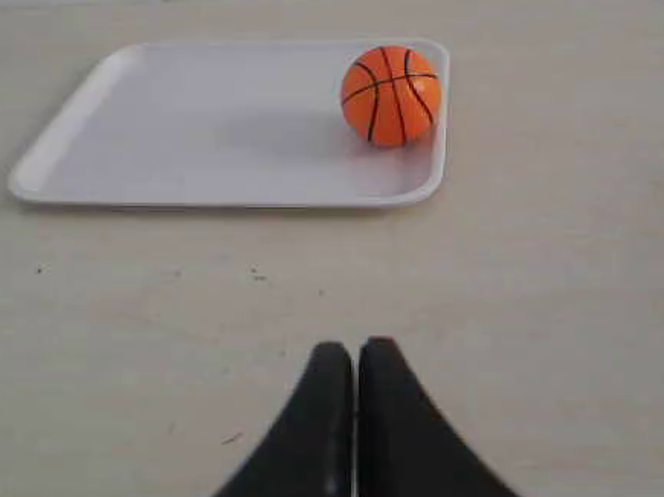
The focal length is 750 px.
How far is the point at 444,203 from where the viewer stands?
415 millimetres

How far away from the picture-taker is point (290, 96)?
1.694ft

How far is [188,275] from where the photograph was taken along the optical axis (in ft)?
1.286

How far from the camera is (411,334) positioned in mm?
347

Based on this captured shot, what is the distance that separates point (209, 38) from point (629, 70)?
32.2 cm

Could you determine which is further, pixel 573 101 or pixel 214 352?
pixel 573 101

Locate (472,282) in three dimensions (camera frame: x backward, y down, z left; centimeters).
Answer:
(-36.8, 1.7, -6.9)

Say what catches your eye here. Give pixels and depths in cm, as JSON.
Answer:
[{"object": "ball", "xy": [393, 96], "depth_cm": 41.8}]

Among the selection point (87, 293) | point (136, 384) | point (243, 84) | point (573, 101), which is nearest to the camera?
point (136, 384)

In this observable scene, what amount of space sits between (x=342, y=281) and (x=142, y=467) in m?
0.126

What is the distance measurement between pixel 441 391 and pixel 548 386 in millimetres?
44

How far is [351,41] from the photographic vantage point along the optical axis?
0.566 meters

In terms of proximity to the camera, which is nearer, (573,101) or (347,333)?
(347,333)

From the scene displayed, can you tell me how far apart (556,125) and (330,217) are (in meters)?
0.160

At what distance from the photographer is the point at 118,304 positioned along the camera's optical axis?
1.249 feet

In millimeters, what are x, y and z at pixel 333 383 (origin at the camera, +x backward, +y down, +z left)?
(-102, 18, 0)

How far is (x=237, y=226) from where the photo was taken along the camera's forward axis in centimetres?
41.8

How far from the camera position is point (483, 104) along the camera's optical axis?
489 millimetres
